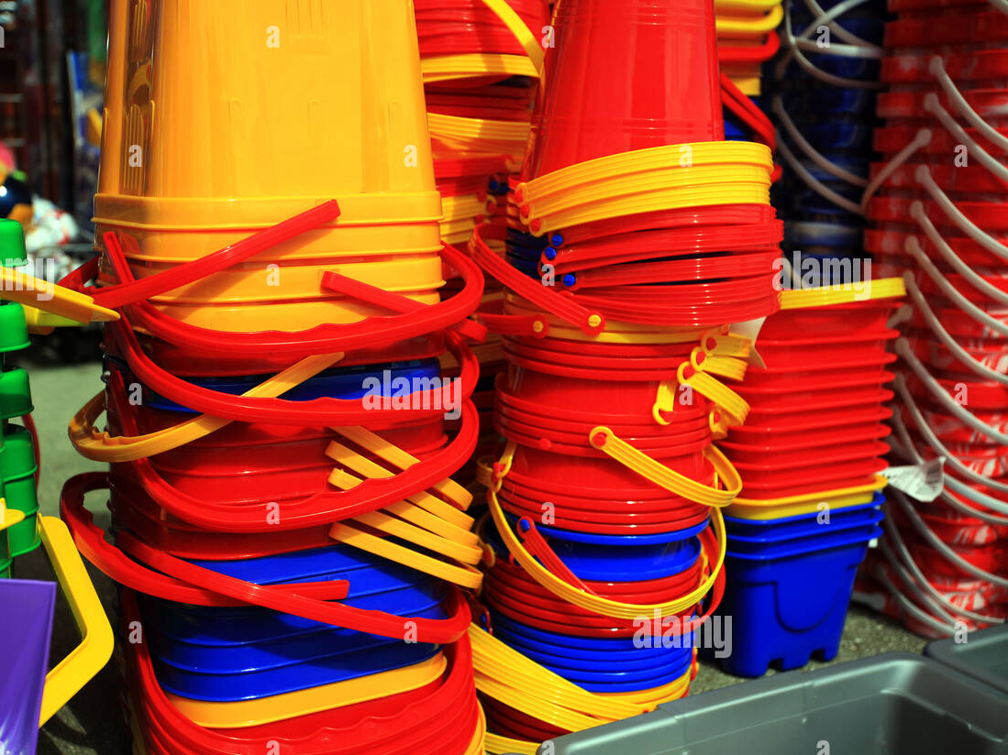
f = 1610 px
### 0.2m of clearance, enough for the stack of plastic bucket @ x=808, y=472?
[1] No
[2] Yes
[2] Yes

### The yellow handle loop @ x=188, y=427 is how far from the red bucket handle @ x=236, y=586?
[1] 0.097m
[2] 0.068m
[1] 0.097m

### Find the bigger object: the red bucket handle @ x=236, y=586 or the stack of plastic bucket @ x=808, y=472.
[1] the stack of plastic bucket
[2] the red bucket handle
[1] the stack of plastic bucket

